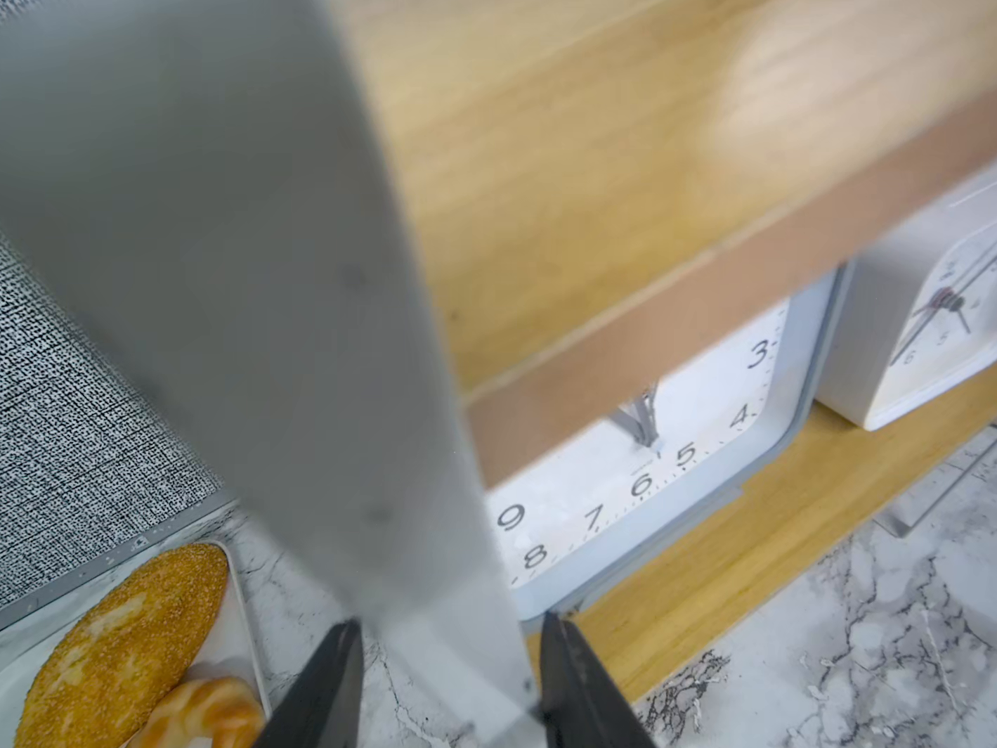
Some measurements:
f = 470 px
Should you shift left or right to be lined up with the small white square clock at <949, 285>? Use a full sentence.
From the hand's current position, the small white square clock at <949, 285> is to the right.
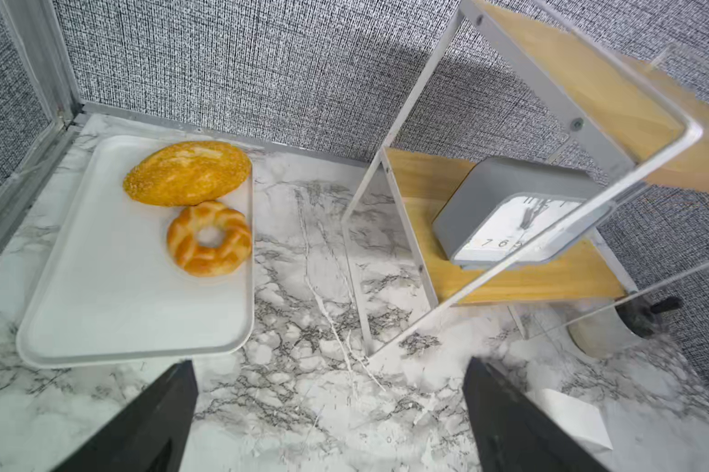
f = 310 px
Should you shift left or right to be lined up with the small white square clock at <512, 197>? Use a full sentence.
From the hand's current position, the small white square clock at <512, 197> is to the right.
